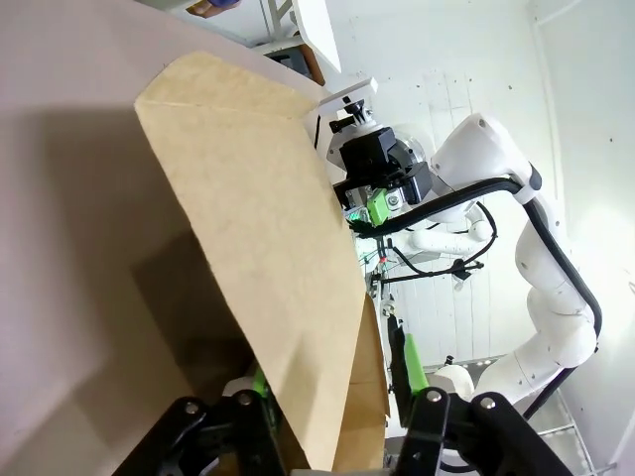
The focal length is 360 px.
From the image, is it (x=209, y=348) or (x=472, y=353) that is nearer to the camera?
(x=209, y=348)

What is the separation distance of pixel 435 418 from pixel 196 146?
12.4 centimetres

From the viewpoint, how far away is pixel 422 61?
2.715 metres

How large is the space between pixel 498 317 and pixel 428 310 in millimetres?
795

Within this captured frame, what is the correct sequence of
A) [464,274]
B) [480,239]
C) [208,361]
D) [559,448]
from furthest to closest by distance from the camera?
1. [559,448]
2. [464,274]
3. [480,239]
4. [208,361]

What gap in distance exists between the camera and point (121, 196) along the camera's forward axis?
0.169 metres

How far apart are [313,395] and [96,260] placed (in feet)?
0.391

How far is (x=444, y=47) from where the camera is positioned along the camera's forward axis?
2.623 metres

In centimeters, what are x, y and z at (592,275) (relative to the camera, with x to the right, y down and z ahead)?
(236.7, 27.4, 245.0)

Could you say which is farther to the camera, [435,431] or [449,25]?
[449,25]

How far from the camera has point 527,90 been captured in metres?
2.616

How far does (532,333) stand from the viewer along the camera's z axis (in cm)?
342.6

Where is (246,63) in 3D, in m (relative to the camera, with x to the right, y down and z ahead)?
(-0.078, -0.196, 0.355)

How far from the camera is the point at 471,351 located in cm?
364.6

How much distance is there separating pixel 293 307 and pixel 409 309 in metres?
3.618

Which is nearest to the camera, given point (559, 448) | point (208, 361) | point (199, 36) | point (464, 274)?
point (208, 361)

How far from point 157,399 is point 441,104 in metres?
3.162

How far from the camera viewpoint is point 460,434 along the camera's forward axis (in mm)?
100

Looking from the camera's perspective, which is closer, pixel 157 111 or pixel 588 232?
pixel 157 111

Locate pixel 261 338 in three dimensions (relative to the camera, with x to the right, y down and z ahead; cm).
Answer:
(-2.0, 3.4, 12.6)

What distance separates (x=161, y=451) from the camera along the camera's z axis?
7.7 cm

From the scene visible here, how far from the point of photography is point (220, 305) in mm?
253

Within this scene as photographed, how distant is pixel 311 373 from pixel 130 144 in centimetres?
15.6
